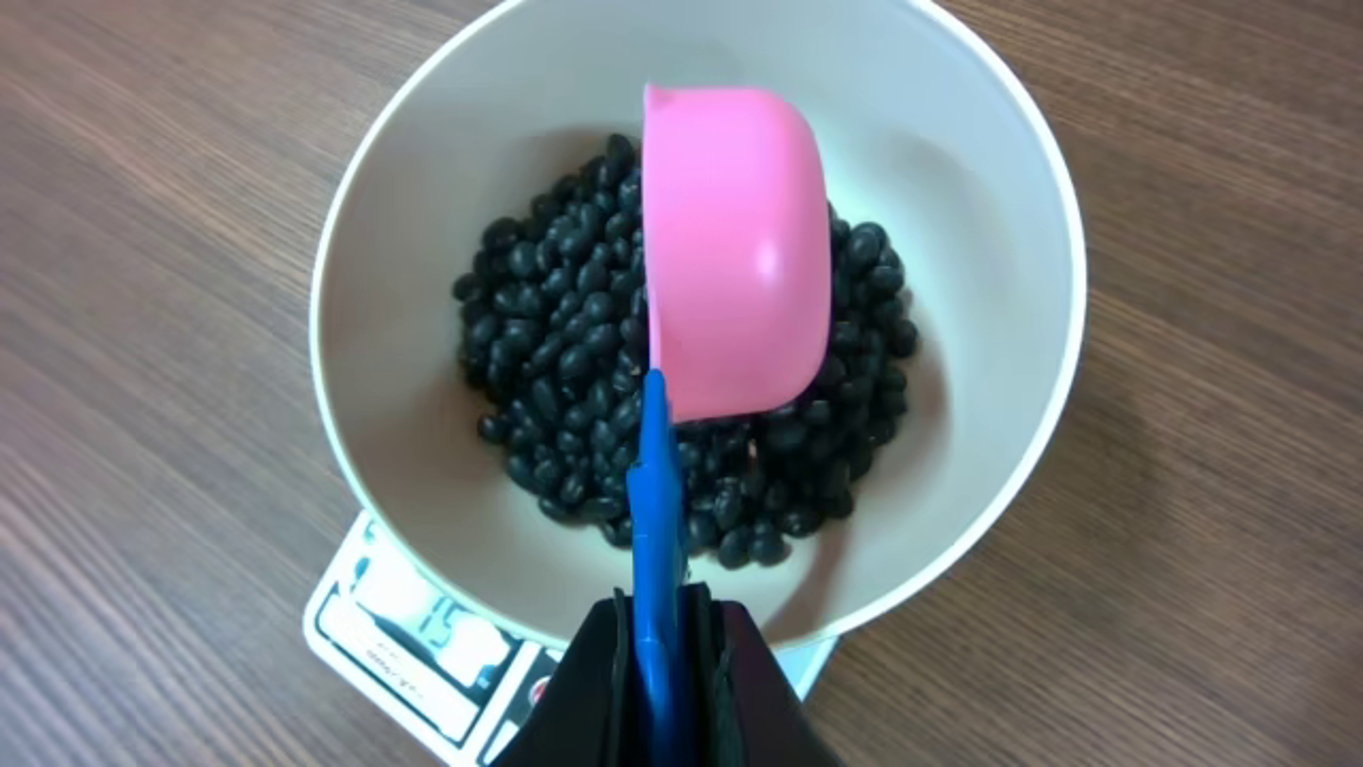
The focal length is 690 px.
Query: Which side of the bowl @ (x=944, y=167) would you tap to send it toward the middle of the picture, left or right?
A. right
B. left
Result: A
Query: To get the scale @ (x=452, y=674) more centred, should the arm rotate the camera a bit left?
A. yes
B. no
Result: A
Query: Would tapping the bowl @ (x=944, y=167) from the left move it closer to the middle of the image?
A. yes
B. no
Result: B
